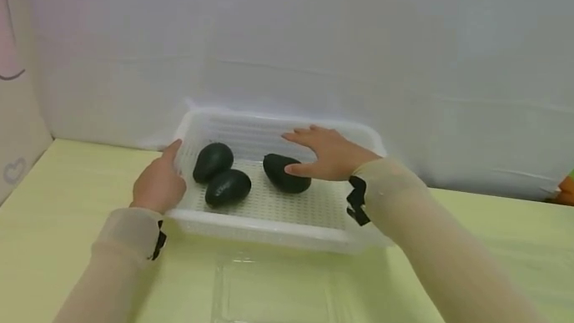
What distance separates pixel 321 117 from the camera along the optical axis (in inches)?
26.91

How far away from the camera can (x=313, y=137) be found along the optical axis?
58.7cm

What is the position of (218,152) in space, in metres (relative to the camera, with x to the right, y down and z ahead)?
(-0.122, -0.017, 0.700)

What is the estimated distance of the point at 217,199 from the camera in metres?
0.638

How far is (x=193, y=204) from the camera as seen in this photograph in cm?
65.6

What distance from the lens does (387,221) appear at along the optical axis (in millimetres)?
465

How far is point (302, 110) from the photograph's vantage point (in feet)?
2.229

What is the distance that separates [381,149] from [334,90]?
0.143m

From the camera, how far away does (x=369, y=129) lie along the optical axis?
694 millimetres

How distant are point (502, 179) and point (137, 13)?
71.4cm

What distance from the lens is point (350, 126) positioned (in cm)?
69.2

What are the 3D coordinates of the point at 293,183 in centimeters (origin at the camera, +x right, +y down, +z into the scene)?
(1.0, 4.0, 69.7)

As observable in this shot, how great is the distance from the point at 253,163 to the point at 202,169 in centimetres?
9.2

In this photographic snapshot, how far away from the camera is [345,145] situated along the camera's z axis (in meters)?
0.548

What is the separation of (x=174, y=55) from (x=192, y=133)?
152mm

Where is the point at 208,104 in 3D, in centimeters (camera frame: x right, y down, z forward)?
(-13.5, -11.0, 67.9)
